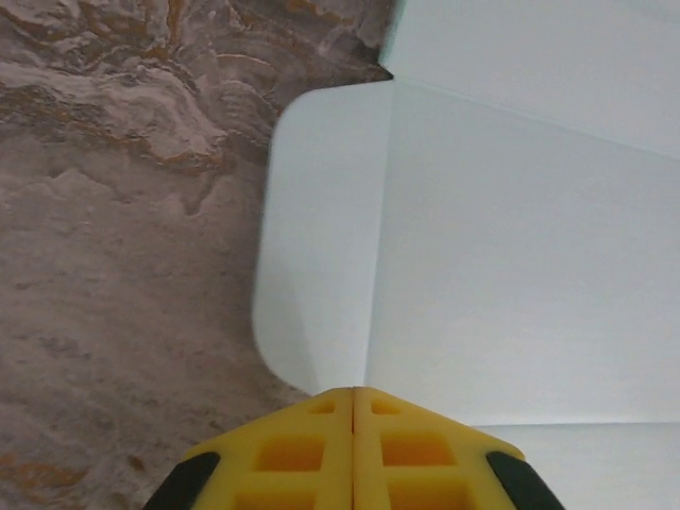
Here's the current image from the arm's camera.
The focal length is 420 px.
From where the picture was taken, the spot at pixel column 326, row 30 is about 12.0 centimetres away.
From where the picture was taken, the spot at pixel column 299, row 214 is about 11.1 centimetres away.
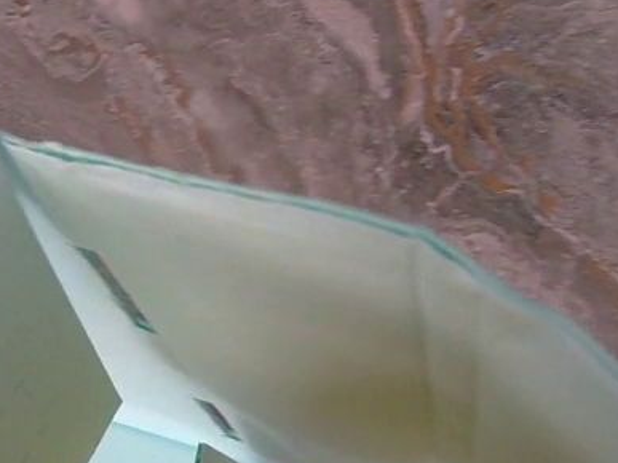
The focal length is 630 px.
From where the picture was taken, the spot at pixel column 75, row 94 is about 20.8 centimetres away.
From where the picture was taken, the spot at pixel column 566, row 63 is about 18.7 centimetres away.
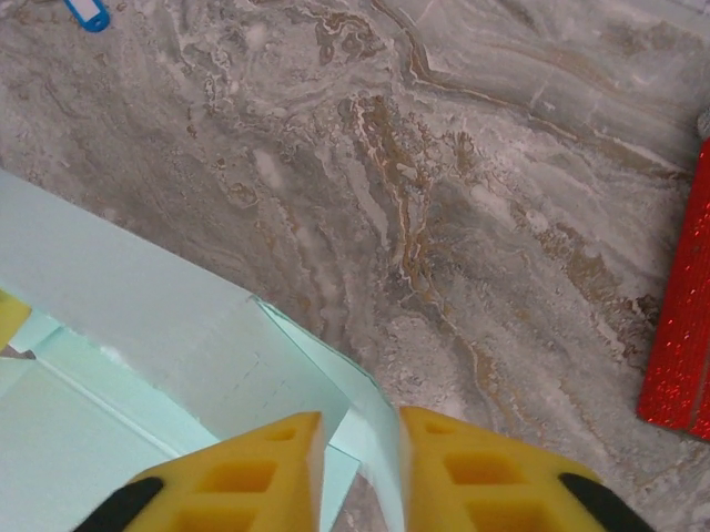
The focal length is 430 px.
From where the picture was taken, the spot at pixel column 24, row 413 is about 24.8 centimetres away.
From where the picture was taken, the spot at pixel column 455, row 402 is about 26.6 centimetres away.
